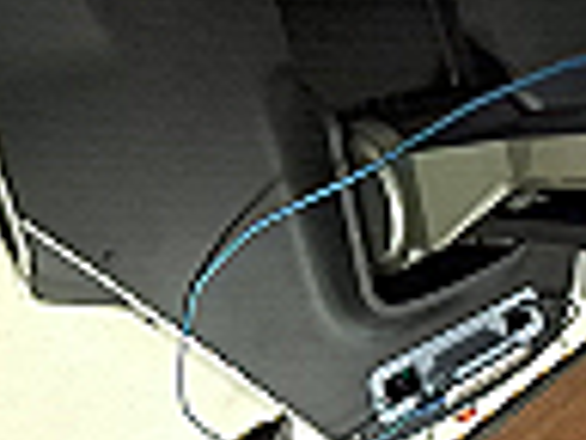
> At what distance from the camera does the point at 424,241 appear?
Roughly 15.5 in.
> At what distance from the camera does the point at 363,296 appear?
Roughly 17.9 in.
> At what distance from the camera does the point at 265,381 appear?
Roughly 18.0 in.
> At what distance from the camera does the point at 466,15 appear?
Roughly 21.0 in.
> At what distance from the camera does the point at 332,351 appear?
Roughly 18.8 in.
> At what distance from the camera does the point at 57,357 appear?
Roughly 28.3 in.
